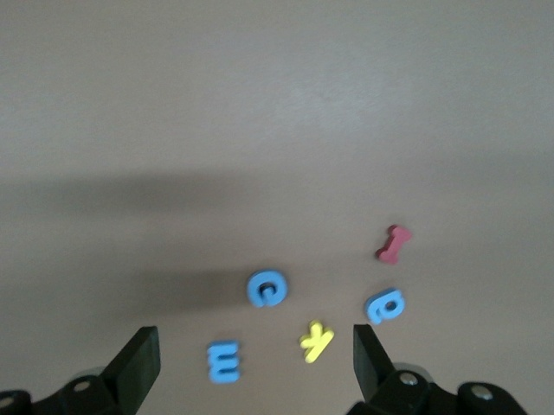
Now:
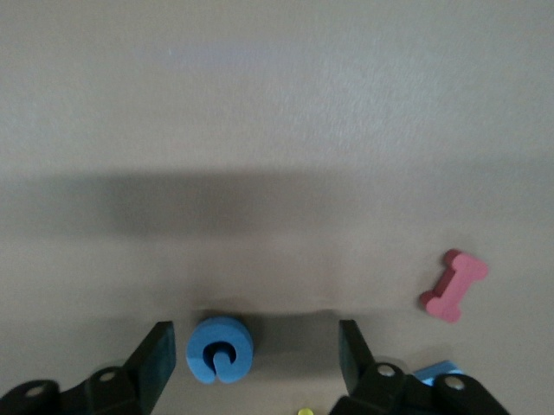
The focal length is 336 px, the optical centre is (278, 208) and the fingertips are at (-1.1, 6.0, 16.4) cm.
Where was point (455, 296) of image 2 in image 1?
[394, 250]
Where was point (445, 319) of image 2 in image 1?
[389, 263]
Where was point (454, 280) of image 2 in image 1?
[393, 241]
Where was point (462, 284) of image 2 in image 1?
[397, 243]
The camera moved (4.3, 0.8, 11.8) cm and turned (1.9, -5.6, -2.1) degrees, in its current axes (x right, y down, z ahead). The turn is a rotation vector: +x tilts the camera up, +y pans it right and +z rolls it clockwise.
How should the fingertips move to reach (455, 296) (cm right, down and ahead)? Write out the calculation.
Same point in image 1: (394, 250)
Lens distortion: small
With the camera's turn undone = (394, 250) rotated by (-1.9, 5.6, 2.1) degrees = (431, 268)
Disparity in y = 268 - 296 = -28 px
Pixels from centre = 268 - 208 = 60 px
Depth = (focal length * move down - pixels from centre * move ahead) / disparity = (336 * 0.8 - 60 * 11.8) / (-28) = (268.8 - 708) / (-28) = -439.2 / (-28) = 15.7 cm
Right of the camera = (x - centre x) * depth / focal length = (455 - 278) * 15.7 / 336 = 8.3 cm
Down from the camera = (y - centre y) * depth / focal length = (296 - 208) * 15.7 / 336 = 4.1 cm
From the fingertips = (right, down, depth) - fingertips = (8.3, 4.1, 15.7) - (-1.1, 6.0, 16.4) = (9.4, -1.9, -0.7) cm
Is that point where the fingertips would close? no
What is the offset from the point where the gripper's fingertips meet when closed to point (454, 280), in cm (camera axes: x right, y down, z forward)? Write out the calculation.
Same point in image 1: (393, 241)
Lens distortion: small, but the point shifts too little to triangulate reliably
Depth ~ 14.8 cm
Right of the camera = (x - centre x) * depth / focal length = (454 - 278) * 14.8 / 336 = 7.8 cm
Down from the camera = (y - centre y) * depth / focal length = (280 - 208) * 14.8 / 336 = 3.2 cm
From the fingertips = (right, down, depth) - fingertips = (7.8, 3.2, 14.8) - (-1.1, 6.0, 16.4) = (8.9, -2.8, -1.6) cm
Is that point where the fingertips would close? no
